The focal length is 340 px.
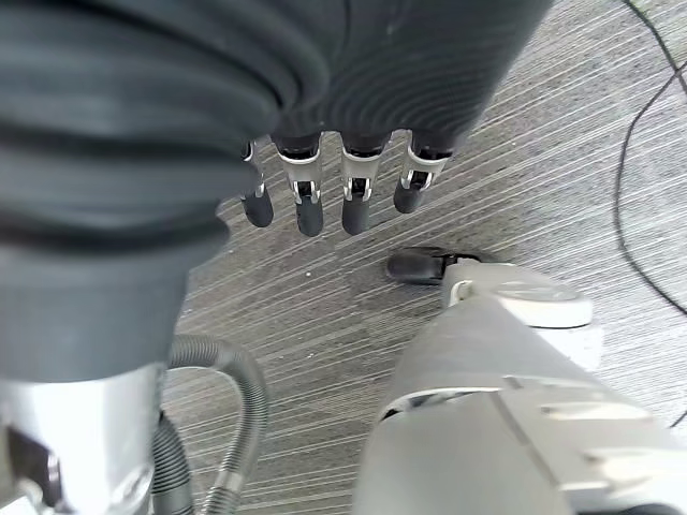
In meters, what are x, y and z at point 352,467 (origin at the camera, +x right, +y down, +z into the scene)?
(0.052, 0.401, 0.712)

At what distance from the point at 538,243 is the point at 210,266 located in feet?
2.08

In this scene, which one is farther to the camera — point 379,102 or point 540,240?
point 540,240

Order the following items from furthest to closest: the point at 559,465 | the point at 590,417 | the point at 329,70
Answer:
the point at 590,417, the point at 559,465, the point at 329,70

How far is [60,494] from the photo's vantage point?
88 mm

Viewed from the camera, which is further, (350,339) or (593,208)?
(350,339)

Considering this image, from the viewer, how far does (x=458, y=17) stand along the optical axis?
0.06 m

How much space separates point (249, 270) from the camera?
726 millimetres

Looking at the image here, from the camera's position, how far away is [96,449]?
0.08m

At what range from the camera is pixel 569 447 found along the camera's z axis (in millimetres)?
107

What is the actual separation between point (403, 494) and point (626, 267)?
0.60 meters

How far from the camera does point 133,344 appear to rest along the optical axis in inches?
2.57

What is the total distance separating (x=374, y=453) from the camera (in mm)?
139

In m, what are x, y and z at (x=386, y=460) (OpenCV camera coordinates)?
(0.022, 0.070, 0.128)

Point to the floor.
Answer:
(514,161)

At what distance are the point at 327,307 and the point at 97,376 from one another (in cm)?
62.2

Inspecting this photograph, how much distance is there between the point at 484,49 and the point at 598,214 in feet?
1.94

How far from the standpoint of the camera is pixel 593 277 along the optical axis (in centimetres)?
53.3
